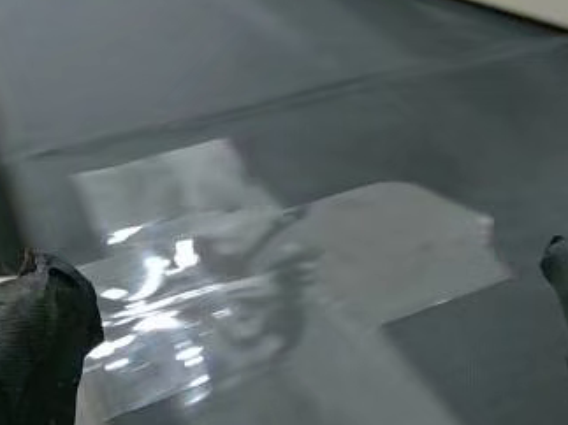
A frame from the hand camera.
The spot at (60,151): less than 5.7 inches from camera? Return a boolean.
=> false
The spot at (120,301): less than 10 inches from camera? Return a boolean.
=> true
The spot at (183,95): less than 26 inches from camera? Return a boolean.
=> true
The spot at (317,211): less than 20 inches from camera? Return a boolean.
=> true
The spot at (298,327): less than 4 inches from camera? Return a boolean.
=> false
The spot at (233,113): less than 6 inches from camera? Return a boolean.
=> false
how far away is the spot at (141,86) from the camera in this shot
Answer in inches.
=> 11.8 inches.
